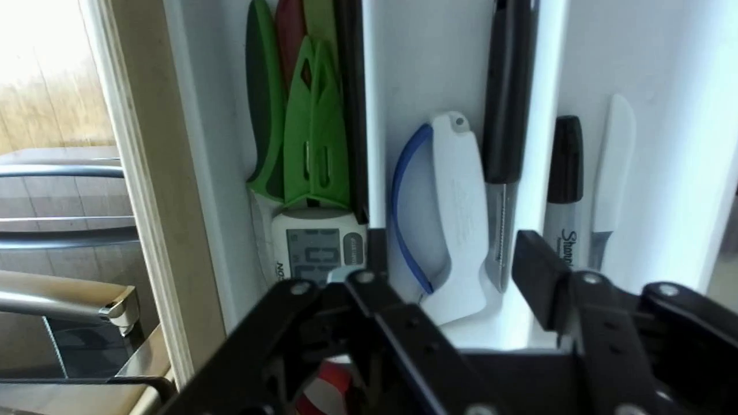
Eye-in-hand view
**How far would I have to move to get from the black-handled knife seen at <510, 93> to the timer seen at <314, 248> in a straight line? Round it.**
The vector from the black-handled knife seen at <510, 93> to the timer seen at <314, 248> has a length of 6 inches.

**How far away does the timer seen at <314, 248> sit from the point where this was shot? Round it.**
The estimated depth of the timer seen at <314, 248> from the camera is 11 inches.

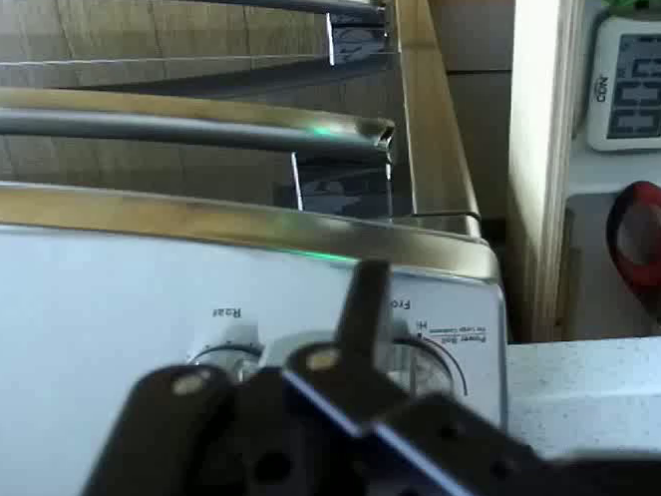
**How far would I have to move to get from the surface at <573, 184> to the open drawer seen at <541, 147> in a straight line? Round it.**
The vector from the surface at <573, 184> to the open drawer seen at <541, 147> has a length of 1 inch.

**How far away does the white timer seen at <643, 82> sit from the point where this was shot? Round it.**
The estimated depth of the white timer seen at <643, 82> from the camera is 15 inches.

